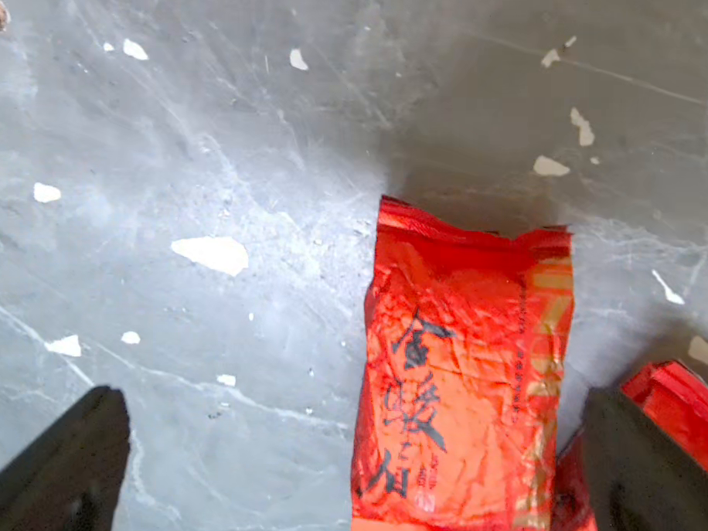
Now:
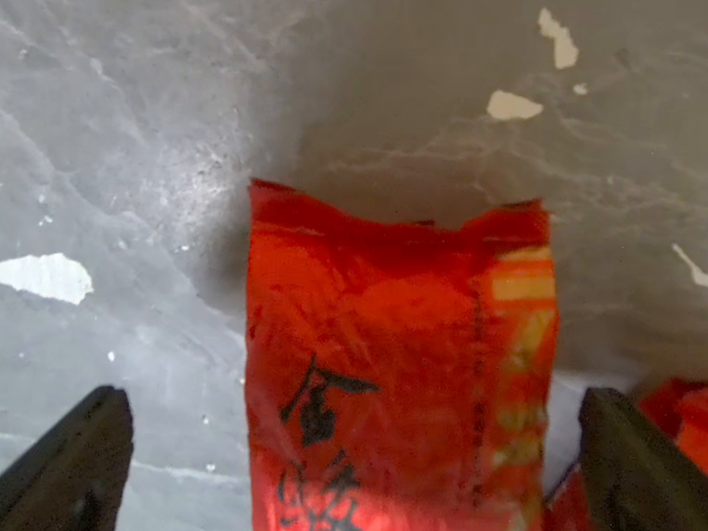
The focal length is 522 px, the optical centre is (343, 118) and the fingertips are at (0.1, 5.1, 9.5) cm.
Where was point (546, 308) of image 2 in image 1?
[567, 297]
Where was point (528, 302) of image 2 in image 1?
[556, 290]
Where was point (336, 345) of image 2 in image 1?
[429, 306]
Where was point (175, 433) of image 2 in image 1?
[286, 381]
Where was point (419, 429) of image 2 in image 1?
[481, 365]
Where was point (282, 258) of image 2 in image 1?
[396, 248]
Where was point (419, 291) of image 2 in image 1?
[485, 277]
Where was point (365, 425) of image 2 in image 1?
[447, 359]
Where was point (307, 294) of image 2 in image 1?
[411, 272]
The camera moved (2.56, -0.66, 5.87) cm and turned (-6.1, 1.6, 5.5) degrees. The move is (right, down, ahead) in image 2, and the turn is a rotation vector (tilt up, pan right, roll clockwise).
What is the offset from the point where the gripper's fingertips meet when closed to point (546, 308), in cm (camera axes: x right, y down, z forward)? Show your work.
In image 1: (567, 297)
Lens distortion: small
Corrected for the turn = (567, 297) rotated by (6.1, -1.6, -5.5) degrees = (557, 215)
Disparity in y = 215 − 308 = -93 px
Pixels from centre = 215 − 118 = 97 px
Depth = (focal length × move down − pixels from centre × move ahead) ÷ disparity = (522 × (-0.66) − 97 × 5.87) ÷ (-93) = (-344.52 − 569.39) ÷ (-93) = -913.91 ÷ (-93) = 9.8 cm
Right of the camera ≈ 3.8 cm
Down from the camera ≈ 3.3 cm
From the fingertips = (right, down, depth) − fingertips = (3.8, 3.3, 9.8) − (0.1, 5.1, 9.5) = (3.7, -1.8, 0.3) cm
Between the fingers? maybe
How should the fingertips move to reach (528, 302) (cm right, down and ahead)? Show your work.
In image 1: (556, 290)
Lens distortion: small
Corrected for the turn = (556, 290) rotated by (6.1, -1.6, -5.5) degrees = (546, 209)
Disparity in y = 209 − 302 = -93 px
Pixels from centre = 209 − 118 = 91 px
Depth = (focal length × move down − pixels from centre × move ahead) ÷ disparity = (522 × (-0.66) − 91 × 5.87) ÷ (-93) = (-344.52 − 534.17) ÷ (-93) = -878.69 ÷ (-93) = 9.4 cm
Right of the camera ≈ 3.3 cm
Down from the camera ≈ 3.1 cm
From the fingertips = (right, down, depth) − fingertips = (3.3, 3.1, 9.4) − (0.1, 5.1, 9.5) = (3.2, -2.0, -0.1) cm
Between the fingers? maybe
